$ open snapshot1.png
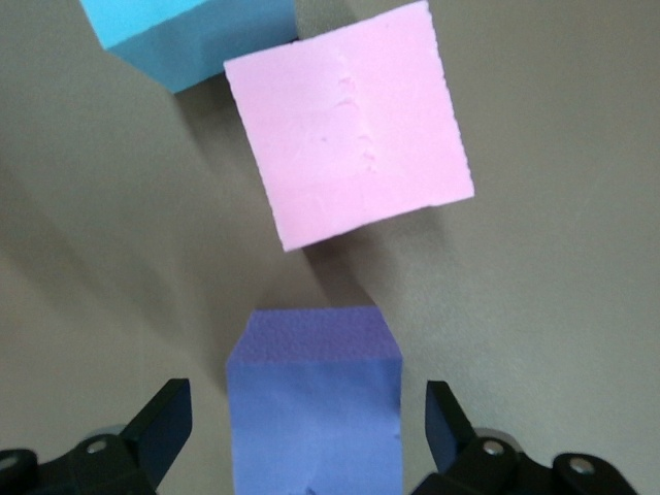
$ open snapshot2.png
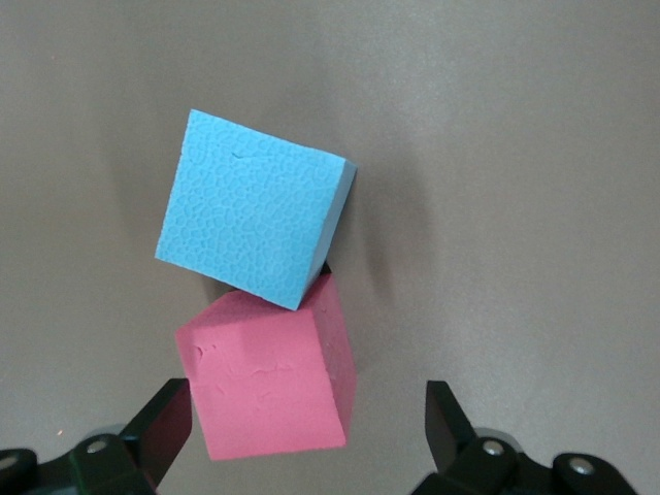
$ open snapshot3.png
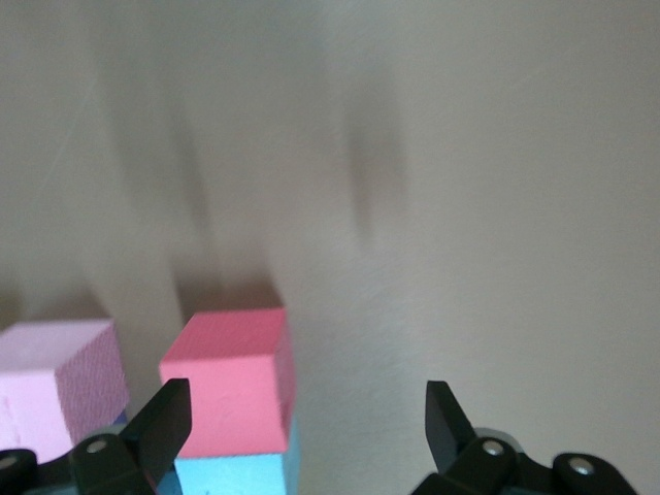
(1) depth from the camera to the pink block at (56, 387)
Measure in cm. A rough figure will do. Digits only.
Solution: 20
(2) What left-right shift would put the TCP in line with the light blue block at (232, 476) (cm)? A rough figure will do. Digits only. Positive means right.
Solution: -4
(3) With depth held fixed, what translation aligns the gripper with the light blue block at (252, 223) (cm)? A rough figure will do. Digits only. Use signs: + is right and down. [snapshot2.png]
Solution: (-2, -7)
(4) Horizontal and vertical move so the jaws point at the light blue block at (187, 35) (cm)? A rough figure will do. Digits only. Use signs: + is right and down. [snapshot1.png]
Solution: (-4, -13)
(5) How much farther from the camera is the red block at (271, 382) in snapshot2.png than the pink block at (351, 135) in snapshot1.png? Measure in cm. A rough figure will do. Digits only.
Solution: 4
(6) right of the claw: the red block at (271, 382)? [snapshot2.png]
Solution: No
